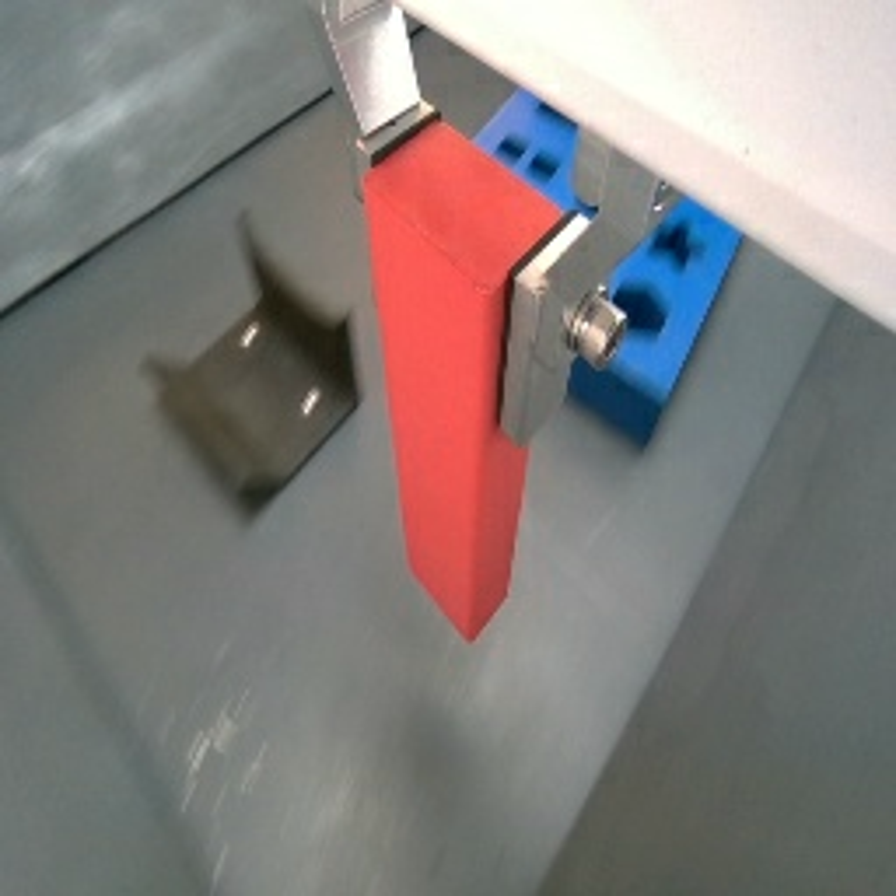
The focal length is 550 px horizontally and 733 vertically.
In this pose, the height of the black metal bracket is 5.0 cm.
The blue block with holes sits 41.1 cm from the camera.
